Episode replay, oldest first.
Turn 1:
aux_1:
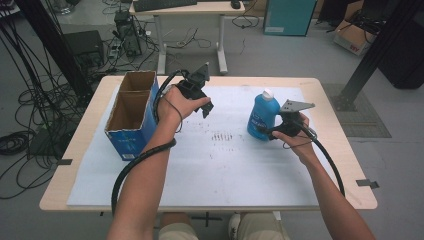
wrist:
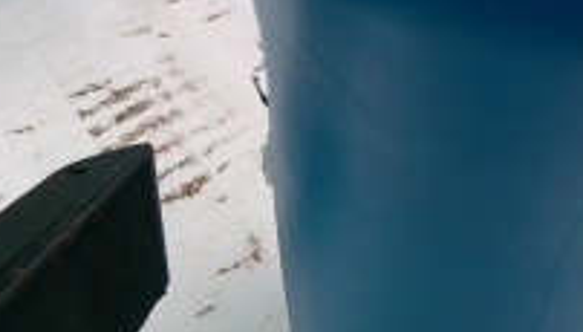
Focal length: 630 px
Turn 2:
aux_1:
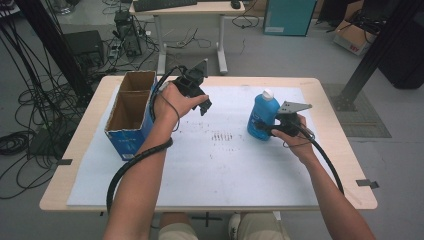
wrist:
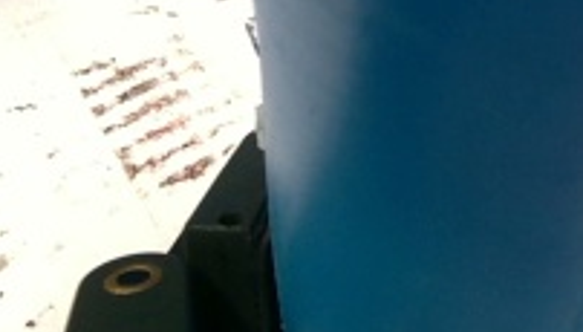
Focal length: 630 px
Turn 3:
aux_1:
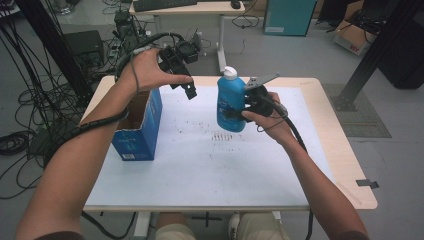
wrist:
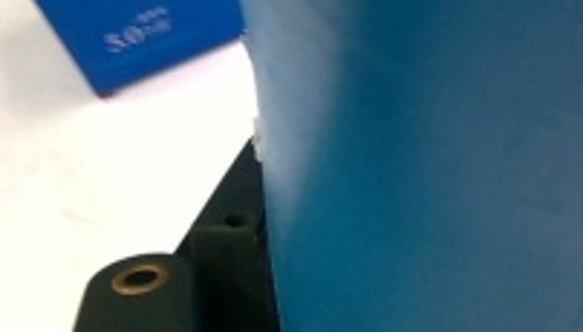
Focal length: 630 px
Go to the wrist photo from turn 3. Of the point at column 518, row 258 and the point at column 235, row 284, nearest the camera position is the point at column 518, row 258.
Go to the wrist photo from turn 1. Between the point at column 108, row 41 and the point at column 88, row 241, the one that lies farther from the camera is the point at column 108, row 41.
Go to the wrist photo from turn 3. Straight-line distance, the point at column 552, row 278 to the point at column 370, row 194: 2 cm.
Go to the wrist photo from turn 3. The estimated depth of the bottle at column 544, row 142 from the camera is 5 cm.
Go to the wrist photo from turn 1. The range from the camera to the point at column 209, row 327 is 17 cm.
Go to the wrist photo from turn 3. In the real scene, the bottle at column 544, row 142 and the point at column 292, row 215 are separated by 3 cm, point to point.
